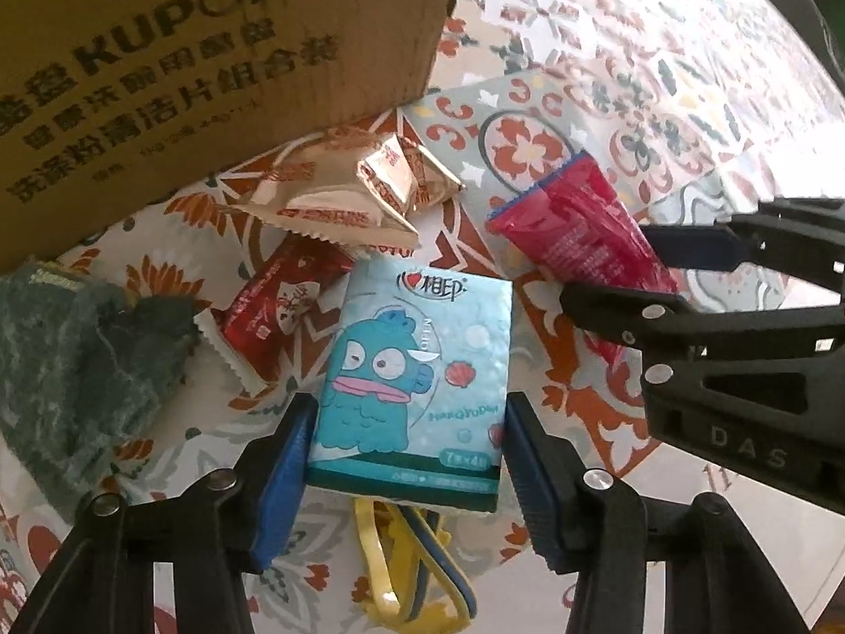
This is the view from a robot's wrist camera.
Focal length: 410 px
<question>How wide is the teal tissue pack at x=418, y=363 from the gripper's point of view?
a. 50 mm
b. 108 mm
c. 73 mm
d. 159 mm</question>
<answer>a</answer>
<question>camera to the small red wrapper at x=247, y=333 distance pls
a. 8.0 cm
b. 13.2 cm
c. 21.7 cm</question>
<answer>b</answer>
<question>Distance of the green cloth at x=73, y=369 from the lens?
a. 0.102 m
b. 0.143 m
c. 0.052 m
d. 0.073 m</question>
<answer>a</answer>
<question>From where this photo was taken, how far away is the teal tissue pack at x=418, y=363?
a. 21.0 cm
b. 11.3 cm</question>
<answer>b</answer>
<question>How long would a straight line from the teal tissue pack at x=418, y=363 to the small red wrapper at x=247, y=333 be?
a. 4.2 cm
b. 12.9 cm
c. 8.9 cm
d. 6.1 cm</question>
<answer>d</answer>
